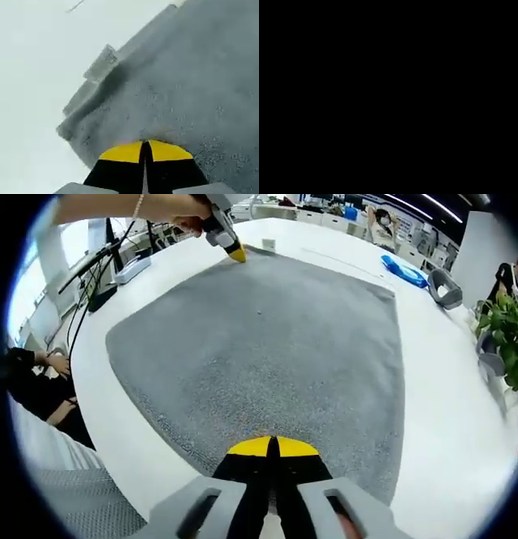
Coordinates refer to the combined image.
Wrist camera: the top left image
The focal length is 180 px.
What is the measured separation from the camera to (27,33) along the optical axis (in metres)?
0.240

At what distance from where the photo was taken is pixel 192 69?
0.144 m

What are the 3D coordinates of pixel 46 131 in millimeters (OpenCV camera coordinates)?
(-89, 40, 176)

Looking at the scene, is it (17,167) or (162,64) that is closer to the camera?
(162,64)

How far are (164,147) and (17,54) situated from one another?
0.248 meters

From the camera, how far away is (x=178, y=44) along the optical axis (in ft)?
0.512

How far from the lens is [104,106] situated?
0.507 ft

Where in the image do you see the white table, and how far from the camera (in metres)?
(15,40), 0.247 metres

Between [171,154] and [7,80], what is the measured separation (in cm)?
24.9

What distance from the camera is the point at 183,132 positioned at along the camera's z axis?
0.430 ft

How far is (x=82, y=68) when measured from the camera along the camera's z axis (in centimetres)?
18.2

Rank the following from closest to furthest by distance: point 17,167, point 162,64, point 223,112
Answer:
point 223,112
point 162,64
point 17,167

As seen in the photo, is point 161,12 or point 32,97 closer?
point 161,12

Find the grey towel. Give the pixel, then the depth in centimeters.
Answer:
(252, 67), 12.8 centimeters

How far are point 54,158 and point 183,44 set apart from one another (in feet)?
0.557

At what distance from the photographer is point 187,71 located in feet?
0.475

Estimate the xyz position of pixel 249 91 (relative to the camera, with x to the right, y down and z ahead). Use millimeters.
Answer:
(99, 0, 124)

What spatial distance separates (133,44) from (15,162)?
0.665 ft

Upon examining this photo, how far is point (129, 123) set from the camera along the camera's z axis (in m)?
0.143
